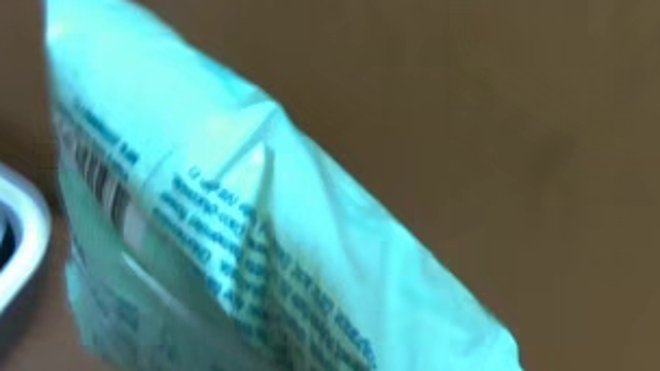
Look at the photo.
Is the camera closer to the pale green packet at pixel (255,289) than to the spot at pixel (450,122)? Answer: Yes.
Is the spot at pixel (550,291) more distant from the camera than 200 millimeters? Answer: Yes.
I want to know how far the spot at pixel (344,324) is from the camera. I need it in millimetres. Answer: 79
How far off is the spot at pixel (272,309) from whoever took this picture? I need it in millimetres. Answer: 89
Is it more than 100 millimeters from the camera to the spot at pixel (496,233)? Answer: Yes.
